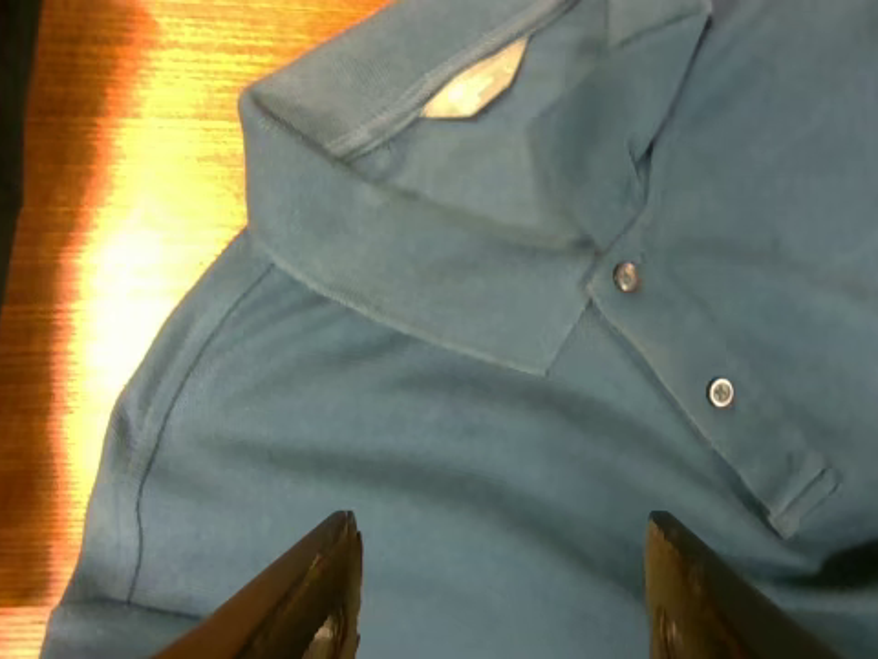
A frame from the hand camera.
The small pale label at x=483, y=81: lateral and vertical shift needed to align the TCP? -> 0.9cm to the left, 5.7cm up
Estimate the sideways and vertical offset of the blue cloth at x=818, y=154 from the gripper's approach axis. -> 13.5cm to the right, 2.8cm up
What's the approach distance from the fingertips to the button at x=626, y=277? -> 15.4cm
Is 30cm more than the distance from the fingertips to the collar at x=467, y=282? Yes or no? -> Yes
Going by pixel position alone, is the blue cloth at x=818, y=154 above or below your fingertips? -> Above
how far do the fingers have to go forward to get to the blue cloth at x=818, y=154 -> 19.2cm
